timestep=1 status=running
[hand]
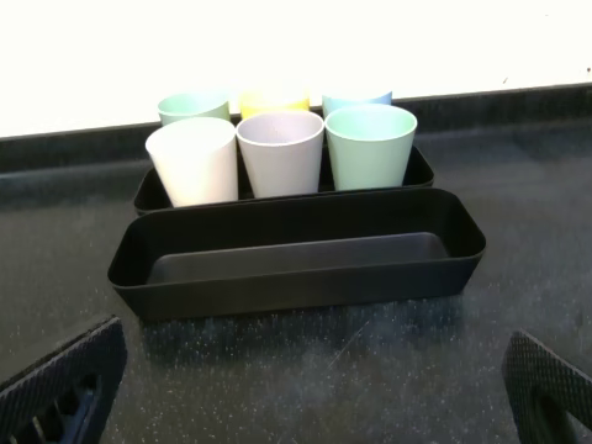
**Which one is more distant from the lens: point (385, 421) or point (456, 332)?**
Of point (385, 421) and point (456, 332), the one sitting further away is point (456, 332).

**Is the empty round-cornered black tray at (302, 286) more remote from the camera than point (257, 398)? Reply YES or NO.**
YES

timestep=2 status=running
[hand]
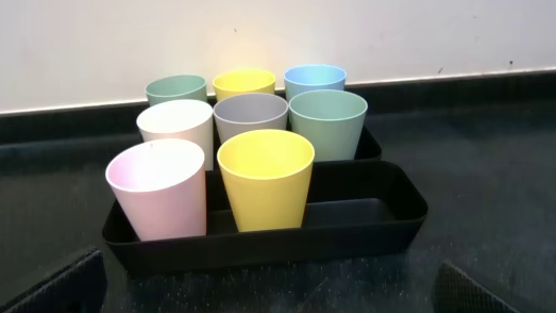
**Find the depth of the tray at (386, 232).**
The camera is separated from the tray at (386, 232) by 27.9 cm.

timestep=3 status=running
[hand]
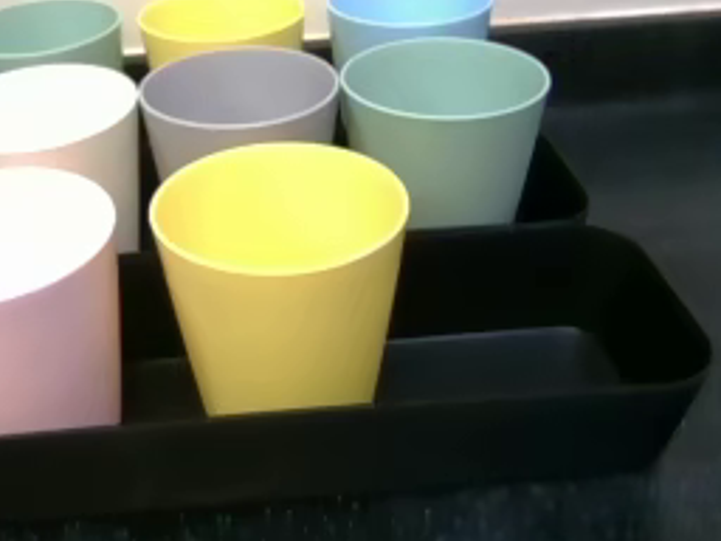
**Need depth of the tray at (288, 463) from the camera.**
The distance between the camera and the tray at (288, 463) comes out to 27.8 cm.

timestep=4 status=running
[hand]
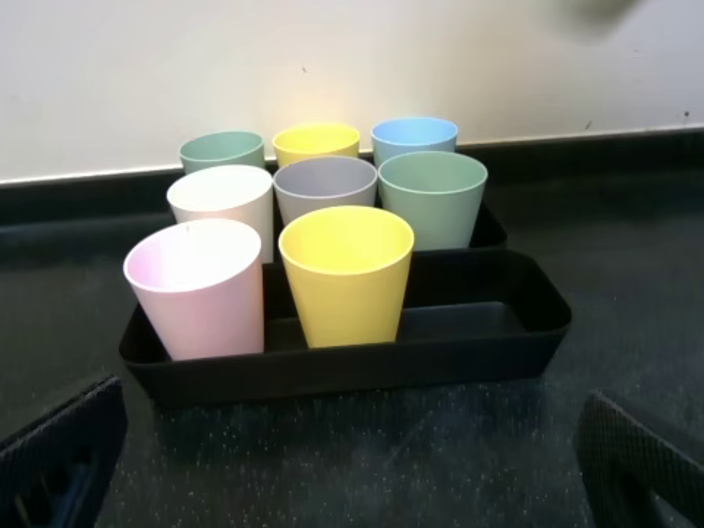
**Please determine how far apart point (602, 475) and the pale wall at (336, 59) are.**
The distance from point (602, 475) to the pale wall at (336, 59) is 41.6 cm.

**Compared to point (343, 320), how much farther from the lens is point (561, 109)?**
The range offset of point (561, 109) beyond point (343, 320) is 21.3 cm.

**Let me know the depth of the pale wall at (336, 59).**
Seen from the camera, the pale wall at (336, 59) lies at a depth of 43.4 cm.

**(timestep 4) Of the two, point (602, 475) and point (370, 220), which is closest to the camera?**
Of point (602, 475) and point (370, 220), nearest the camera position is point (602, 475).

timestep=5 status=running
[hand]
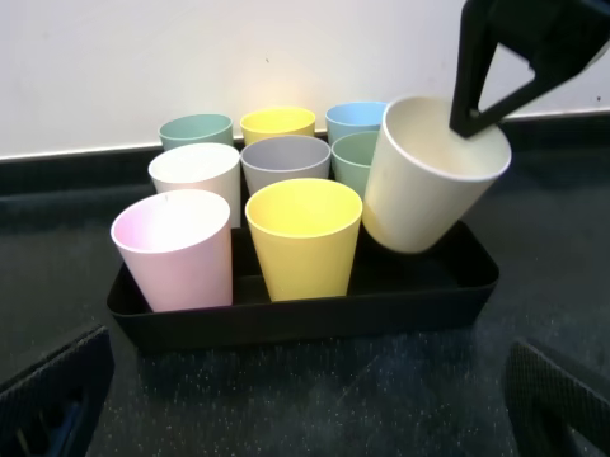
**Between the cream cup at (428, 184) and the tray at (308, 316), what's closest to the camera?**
Between the cream cup at (428, 184) and the tray at (308, 316), the one more in the foreground is the cream cup.

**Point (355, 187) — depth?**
Judging by eye, point (355, 187) is 34.7 cm from the camera.

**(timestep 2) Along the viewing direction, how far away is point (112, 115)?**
The scene depth at point (112, 115) is 47.0 cm.

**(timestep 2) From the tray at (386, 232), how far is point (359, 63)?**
The distance separating the tray at (386, 232) and point (359, 63) is roughly 27.7 cm.

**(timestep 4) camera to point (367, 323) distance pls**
Relative to the camera, point (367, 323) sits at a depth of 26.9 cm.

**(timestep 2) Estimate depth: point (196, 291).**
The distance from the camera to point (196, 291) is 26.6 cm.

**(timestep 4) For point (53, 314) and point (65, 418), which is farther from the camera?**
Of the two, point (53, 314) and point (65, 418), the farther is point (53, 314).

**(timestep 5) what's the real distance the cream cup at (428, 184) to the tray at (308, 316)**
The tray at (308, 316) lies at a distance from the cream cup at (428, 184) of about 11.4 cm.

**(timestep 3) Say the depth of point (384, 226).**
Point (384, 226) sits 29.1 cm from the camera.

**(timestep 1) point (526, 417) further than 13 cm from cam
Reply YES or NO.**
NO

